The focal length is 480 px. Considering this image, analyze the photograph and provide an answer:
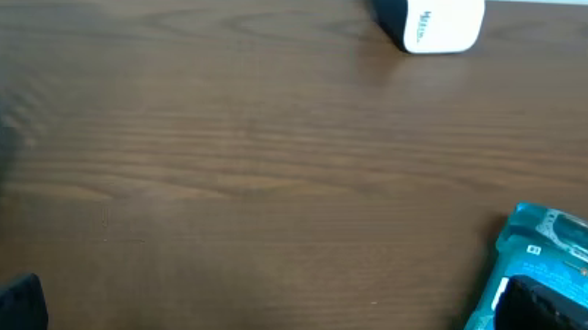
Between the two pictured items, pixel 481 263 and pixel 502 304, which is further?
pixel 481 263

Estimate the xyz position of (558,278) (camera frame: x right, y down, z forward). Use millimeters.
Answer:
(131, 56, 247)

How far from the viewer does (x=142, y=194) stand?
301 mm

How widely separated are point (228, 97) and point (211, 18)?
0.485ft

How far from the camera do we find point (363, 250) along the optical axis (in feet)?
0.97

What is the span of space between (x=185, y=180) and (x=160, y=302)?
0.09m

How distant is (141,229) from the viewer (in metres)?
0.28

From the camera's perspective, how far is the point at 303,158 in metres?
0.35

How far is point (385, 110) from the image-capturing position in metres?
0.41

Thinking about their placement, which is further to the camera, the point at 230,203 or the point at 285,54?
the point at 285,54

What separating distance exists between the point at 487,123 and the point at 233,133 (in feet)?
0.73

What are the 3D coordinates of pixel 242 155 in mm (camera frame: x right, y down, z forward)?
(-38, -7, 343)

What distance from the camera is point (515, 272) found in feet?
0.82

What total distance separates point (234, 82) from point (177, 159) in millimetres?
111

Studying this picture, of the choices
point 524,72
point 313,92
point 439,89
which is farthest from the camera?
point 524,72

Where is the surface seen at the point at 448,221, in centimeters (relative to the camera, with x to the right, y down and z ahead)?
(10.2, 3.7, 32.4)

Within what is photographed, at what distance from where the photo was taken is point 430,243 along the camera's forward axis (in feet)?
1.01

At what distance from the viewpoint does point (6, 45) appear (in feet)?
1.33

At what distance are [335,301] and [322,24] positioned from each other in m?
0.34

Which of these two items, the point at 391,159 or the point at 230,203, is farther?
the point at 391,159

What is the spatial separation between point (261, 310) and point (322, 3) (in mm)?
408

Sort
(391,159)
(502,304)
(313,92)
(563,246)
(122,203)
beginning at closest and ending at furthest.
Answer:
(502,304) < (563,246) < (122,203) < (391,159) < (313,92)

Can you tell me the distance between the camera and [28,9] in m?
0.46
